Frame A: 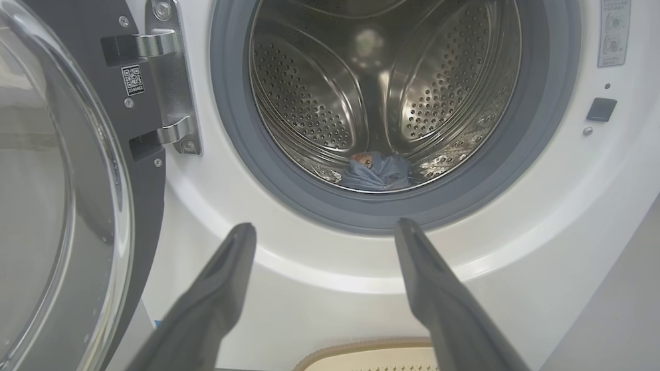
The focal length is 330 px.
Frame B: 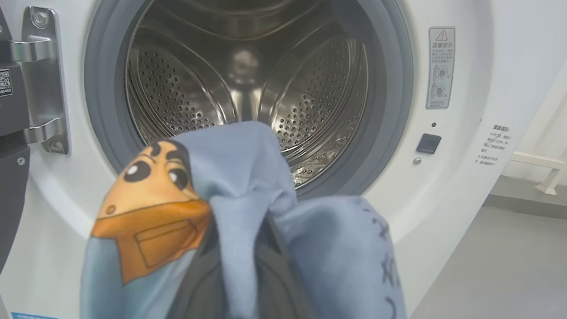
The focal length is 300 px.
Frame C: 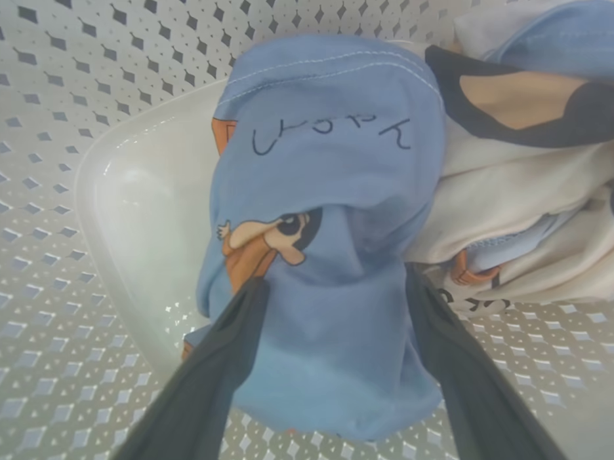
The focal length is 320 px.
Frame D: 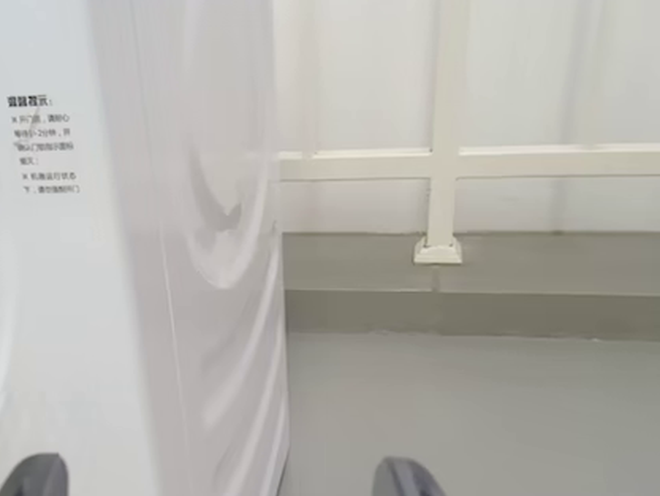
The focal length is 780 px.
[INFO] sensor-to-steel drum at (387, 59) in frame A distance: 58.9cm.
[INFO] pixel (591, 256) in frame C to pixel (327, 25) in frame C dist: 13.9cm.
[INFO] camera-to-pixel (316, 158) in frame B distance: 38.2cm.
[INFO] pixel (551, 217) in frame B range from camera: 137.3cm.
